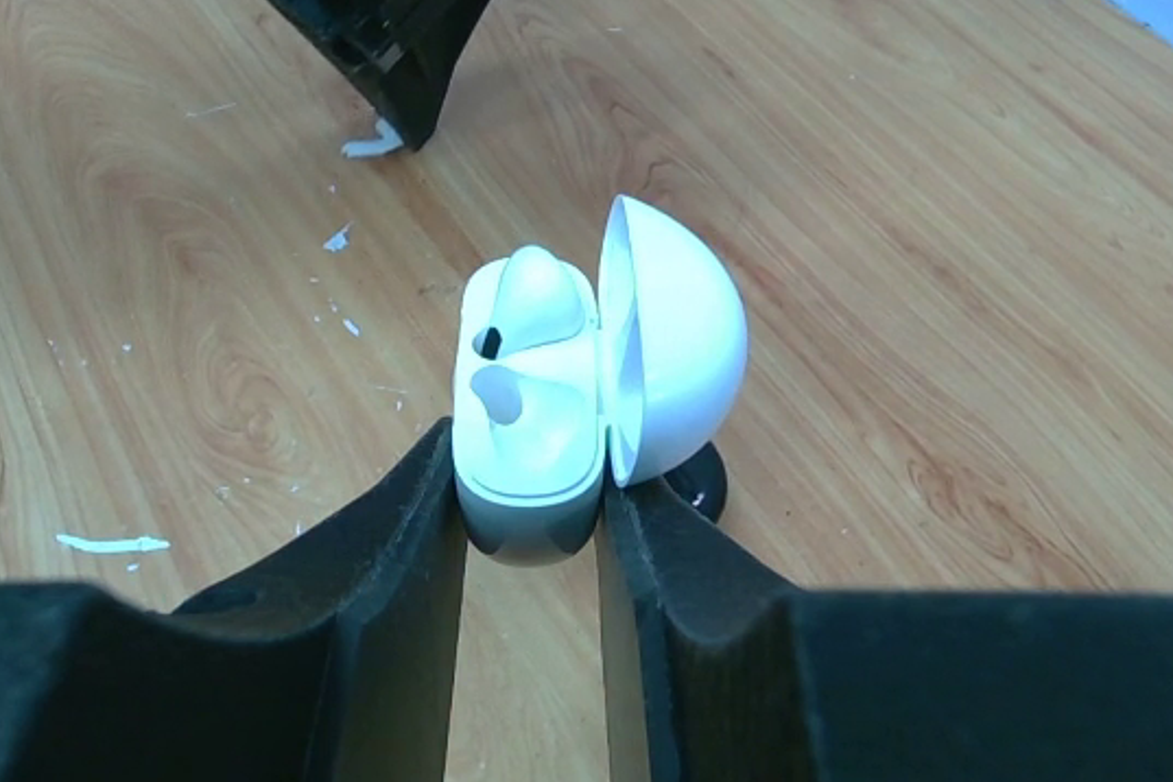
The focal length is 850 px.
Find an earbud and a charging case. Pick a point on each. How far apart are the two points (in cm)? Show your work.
Earbud: pixel (540, 309), depth ≈ 12.4 cm
Charging case: pixel (632, 392), depth ≈ 10.8 cm
Gap in the image plane ≈ 1.6 cm
Depth gap = 12.4 - 10.8 = 1.6 cm
Distance = sqrt(gap in the image plane^2 + depth gap^2) = sqrt(1.6^2 + 1.6^2) = 2.3 cm
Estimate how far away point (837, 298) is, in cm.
35.6
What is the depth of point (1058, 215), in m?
0.401
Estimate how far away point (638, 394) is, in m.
0.106
